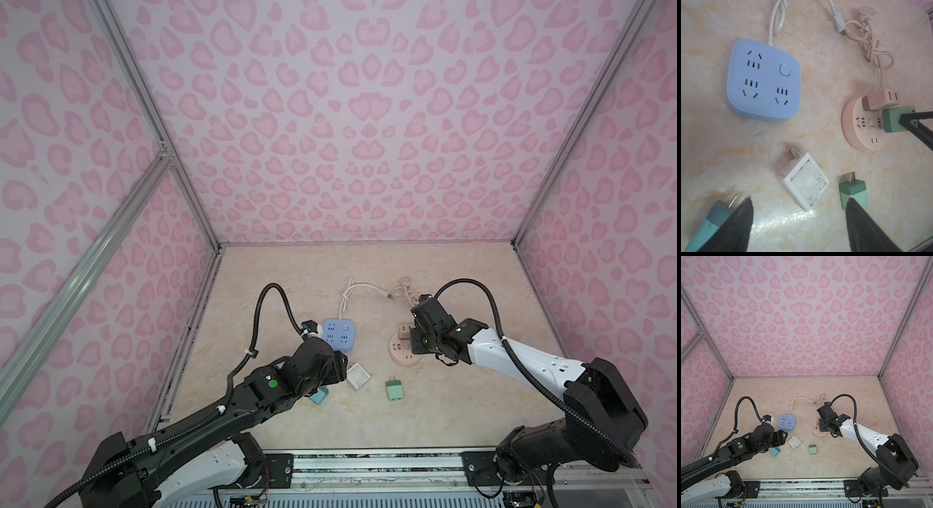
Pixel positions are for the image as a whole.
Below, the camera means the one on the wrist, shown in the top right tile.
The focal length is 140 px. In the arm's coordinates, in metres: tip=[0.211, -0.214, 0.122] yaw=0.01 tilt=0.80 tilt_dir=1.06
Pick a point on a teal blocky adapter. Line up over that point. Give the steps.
Teal blocky adapter: at (711, 220)
Going straight down, the gripper lands at: (760, 180)
Error right in the picture ≈ -0.054 m
Error up in the picture ≈ -0.029 m
Picture right, in the arm's axes = (cos(yaw), sin(yaw)) = (cos(0.01), sin(0.01)) = (1.000, 0.010)
Picture up, in the arm's axes = (-sin(yaw), cos(yaw)) = (-0.010, 1.000)
Move = error right · picture right + error up · picture up = -0.054 · (1.000, 0.010) + (-0.029) · (-0.010, 1.000) = (-0.054, -0.030) m
Goal = tip + move = (0.211, -0.214) + (-0.054, -0.030) = (0.157, -0.244) m
Length of the move = √((-0.054)² + (-0.030)²) = 0.062 m
Lined up before moving (within 0.02 m)? 0.062 ≥ 0.02, so no
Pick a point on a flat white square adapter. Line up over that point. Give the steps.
Flat white square adapter: at (805, 183)
Going straight down, the gripper lands at: (760, 180)
Error right in the picture ≈ 0.051 m
Error up in the picture ≈ -0.004 m
Picture right, in the arm's axes = (cos(yaw), sin(yaw)) = (cos(0.01), sin(0.01)) = (1.000, 0.010)
Picture up, in the arm's axes = (-sin(yaw), cos(yaw)) = (-0.010, 1.000)
Move = error right · picture right + error up · picture up = 0.051 · (1.000, 0.010) + (-0.004) · (-0.010, 1.000) = (0.051, -0.003) m
Goal = tip + move = (0.211, -0.214) + (0.051, -0.003) = (0.262, -0.217) m
Length of the move = √(0.051² + (-0.003)²) = 0.051 m
Lined up before moving (within 0.02 m)? 0.051 ≥ 0.02, so no
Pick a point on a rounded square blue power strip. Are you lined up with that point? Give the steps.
Rounded square blue power strip: at (763, 80)
Going straight down, the gripper lands at: (760, 180)
Error right in the picture ≈ -0.011 m (measured in the arm's xy plane; from this camera angle, the point appears right of the landing spot)
Error up in the picture ≈ 0.123 m
Picture right, in the arm's axes = (cos(yaw), sin(yaw)) = (cos(0.01), sin(0.01)) = (1.000, 0.010)
Picture up, in the arm's axes = (-sin(yaw), cos(yaw)) = (-0.010, 1.000)
Move = error right · picture right + error up · picture up = -0.011 · (1.000, 0.010) + 0.123 · (-0.010, 1.000) = (-0.012, 0.123) m
Goal = tip + move = (0.211, -0.214) + (-0.012, 0.123) = (0.199, -0.091) m
Length of the move = √((-0.012)² + 0.123²) = 0.124 m
Lined up (within 0.02 m)? 0.124 ≥ 0.02, so no
